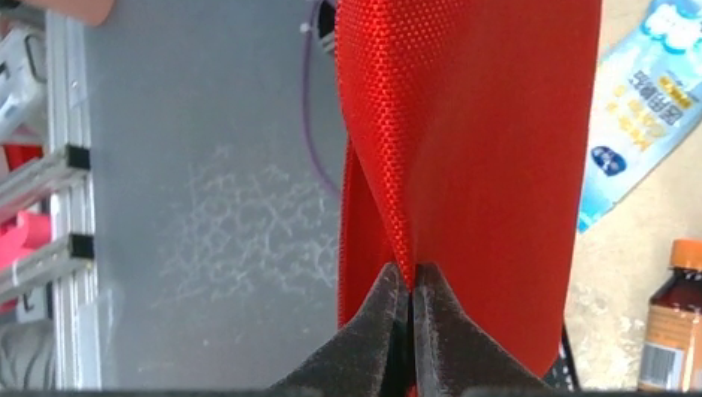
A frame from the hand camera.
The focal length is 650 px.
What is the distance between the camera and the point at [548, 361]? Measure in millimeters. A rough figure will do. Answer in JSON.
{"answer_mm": 218}

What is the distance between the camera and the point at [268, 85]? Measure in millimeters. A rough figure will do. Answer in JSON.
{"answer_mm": 621}

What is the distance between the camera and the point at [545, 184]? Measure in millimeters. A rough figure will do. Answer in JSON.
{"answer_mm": 186}

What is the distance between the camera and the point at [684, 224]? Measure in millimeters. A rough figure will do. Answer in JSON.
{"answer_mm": 376}

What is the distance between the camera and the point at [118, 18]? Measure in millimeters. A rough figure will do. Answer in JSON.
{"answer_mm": 804}

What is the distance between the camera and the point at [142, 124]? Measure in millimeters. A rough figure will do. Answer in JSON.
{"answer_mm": 739}

